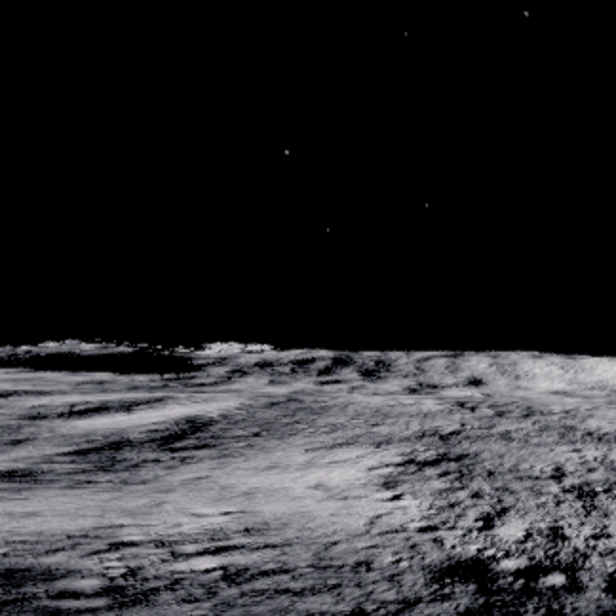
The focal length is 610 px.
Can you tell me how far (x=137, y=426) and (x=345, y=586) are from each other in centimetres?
3416

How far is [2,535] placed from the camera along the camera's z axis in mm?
17474

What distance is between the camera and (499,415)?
56.2m

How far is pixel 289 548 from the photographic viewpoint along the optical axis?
62.2 ft

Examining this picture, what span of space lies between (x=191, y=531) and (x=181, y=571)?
13.9 ft

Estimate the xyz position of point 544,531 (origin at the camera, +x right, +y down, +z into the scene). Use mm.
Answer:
(8441, 8250, 22581)

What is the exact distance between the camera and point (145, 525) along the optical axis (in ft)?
66.8

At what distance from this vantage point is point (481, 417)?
54830 mm

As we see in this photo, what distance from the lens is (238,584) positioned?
1537 centimetres

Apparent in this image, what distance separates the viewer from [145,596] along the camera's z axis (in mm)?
13933

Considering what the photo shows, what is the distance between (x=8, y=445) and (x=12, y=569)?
25262 millimetres

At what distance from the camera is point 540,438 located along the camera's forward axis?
44372 millimetres

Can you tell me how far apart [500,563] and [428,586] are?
3466mm

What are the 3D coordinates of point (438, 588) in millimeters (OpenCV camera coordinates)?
(3466, 7724, 16500)

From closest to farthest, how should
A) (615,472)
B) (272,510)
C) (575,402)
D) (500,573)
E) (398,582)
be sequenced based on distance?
(398,582)
(500,573)
(272,510)
(615,472)
(575,402)

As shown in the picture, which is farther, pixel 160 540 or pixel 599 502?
pixel 599 502

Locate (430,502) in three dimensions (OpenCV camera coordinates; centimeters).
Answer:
(517, 860, 2649)

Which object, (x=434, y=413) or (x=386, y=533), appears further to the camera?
(x=434, y=413)

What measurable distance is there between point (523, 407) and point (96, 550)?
54142 millimetres

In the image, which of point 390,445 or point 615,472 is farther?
point 390,445

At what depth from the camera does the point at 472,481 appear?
31.7m

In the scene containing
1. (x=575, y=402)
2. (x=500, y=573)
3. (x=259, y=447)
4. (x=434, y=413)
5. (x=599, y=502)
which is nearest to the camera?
(x=500, y=573)

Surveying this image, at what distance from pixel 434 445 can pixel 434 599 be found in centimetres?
2708
